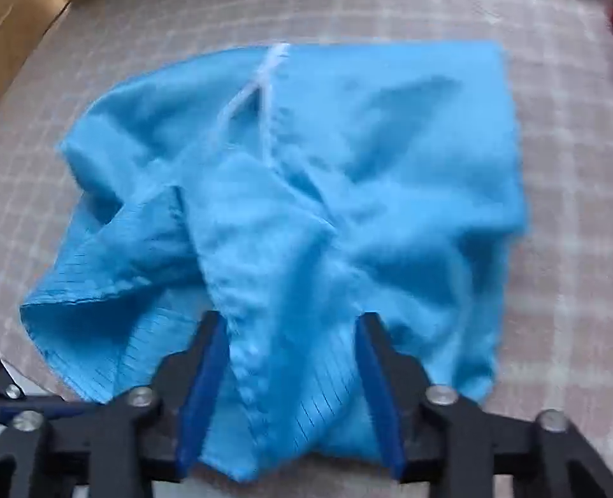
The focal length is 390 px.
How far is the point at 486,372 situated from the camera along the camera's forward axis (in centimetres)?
16.9

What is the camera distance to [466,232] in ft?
0.54

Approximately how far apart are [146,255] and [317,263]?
83 millimetres

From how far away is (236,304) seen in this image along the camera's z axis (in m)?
0.14

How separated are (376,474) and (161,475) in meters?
0.15

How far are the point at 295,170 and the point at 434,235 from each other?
7.3 cm

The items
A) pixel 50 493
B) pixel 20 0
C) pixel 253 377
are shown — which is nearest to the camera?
pixel 50 493

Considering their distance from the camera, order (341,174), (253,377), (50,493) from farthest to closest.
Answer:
(341,174)
(253,377)
(50,493)

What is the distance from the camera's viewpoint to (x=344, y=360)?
0.513ft

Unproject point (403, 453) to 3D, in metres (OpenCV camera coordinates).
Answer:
(0.019, 0.039, 0.066)

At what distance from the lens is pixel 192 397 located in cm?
8.1

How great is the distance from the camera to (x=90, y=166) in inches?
9.00

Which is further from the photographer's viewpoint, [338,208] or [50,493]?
[338,208]

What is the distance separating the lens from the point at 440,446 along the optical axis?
0.07m

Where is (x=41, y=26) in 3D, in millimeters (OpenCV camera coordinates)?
(-480, -398, 502)

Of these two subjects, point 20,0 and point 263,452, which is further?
point 20,0

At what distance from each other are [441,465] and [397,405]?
0.02m

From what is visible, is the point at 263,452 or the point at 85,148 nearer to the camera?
the point at 263,452

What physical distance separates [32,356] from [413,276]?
0.29m

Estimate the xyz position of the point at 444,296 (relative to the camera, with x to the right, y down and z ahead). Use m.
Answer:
(0.063, 0.022, 0.170)

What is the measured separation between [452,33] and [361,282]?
0.20 m

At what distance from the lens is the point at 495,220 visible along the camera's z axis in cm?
16.4

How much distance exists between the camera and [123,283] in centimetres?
18.1
